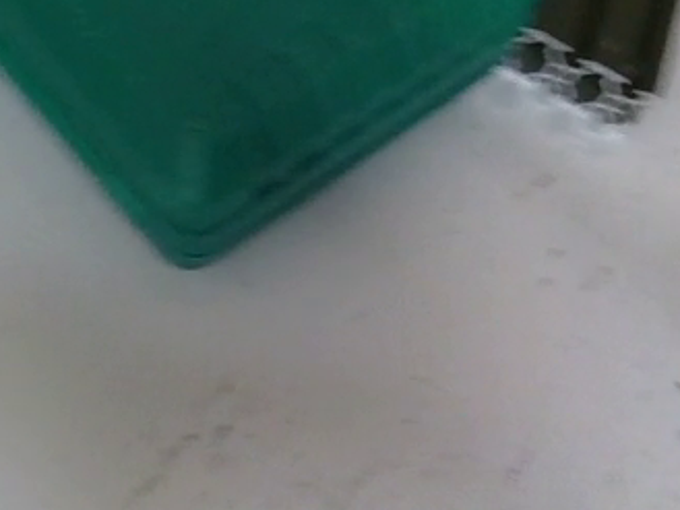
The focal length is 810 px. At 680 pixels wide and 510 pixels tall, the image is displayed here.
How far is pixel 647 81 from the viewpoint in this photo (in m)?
0.248

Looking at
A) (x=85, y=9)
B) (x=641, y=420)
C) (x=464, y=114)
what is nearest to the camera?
(x=85, y=9)

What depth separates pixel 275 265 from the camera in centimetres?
21.2

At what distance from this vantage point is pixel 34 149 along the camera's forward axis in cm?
20.9

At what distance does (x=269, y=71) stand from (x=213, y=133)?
1.9 centimetres

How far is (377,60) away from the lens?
0.622ft

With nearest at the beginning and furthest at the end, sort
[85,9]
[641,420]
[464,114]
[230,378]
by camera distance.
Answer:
[85,9], [230,378], [641,420], [464,114]

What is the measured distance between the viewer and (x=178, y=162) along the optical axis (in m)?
0.171

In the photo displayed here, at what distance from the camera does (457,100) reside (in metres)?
0.251

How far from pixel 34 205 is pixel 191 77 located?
58mm

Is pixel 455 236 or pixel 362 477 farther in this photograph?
pixel 455 236

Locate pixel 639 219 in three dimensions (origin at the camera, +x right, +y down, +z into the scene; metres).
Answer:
(0.094, -0.011, 0.250)

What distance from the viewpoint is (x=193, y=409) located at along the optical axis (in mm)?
191

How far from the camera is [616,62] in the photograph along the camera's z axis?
9.73 inches

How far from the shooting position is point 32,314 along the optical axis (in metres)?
0.191

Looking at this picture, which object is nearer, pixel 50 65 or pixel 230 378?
pixel 50 65

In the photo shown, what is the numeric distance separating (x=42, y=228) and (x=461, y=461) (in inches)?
4.70

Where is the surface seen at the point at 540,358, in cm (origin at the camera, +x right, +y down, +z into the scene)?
(5.6, 2.9, 22.1)

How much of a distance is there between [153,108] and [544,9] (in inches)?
5.23

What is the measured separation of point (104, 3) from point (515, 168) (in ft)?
0.413

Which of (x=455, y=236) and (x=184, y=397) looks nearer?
(x=184, y=397)

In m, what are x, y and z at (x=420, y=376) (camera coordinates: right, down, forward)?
(0.021, 0.032, 0.210)

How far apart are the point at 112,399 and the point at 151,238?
0.039 m
